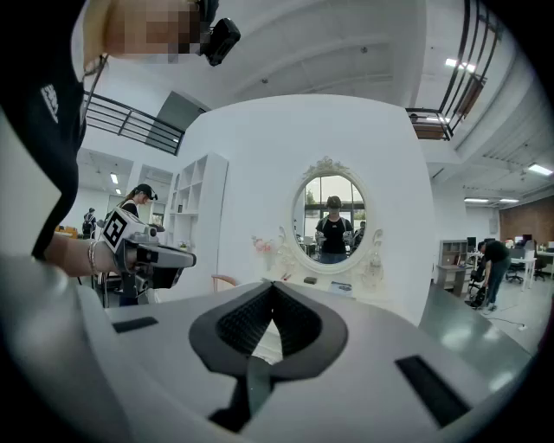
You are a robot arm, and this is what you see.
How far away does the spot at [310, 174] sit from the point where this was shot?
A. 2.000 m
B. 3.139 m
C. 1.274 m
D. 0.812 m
D.

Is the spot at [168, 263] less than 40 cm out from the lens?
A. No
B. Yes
B.

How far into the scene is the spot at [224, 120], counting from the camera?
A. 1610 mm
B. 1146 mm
A.

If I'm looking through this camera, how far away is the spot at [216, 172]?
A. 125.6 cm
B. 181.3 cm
A.

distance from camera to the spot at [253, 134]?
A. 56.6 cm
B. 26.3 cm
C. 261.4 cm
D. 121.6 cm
D.

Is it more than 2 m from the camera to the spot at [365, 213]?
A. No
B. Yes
A.

